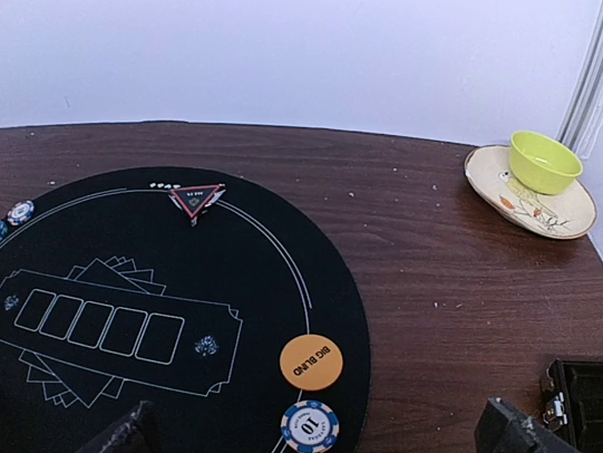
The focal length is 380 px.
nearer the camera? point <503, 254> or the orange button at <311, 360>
orange button at <311, 360>
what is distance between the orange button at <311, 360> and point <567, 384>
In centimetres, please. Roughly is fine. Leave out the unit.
21
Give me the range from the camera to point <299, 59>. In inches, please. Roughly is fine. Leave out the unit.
20
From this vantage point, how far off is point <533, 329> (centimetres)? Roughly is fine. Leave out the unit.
30
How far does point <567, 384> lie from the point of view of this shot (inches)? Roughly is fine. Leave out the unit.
9
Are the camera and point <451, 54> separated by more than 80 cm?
no
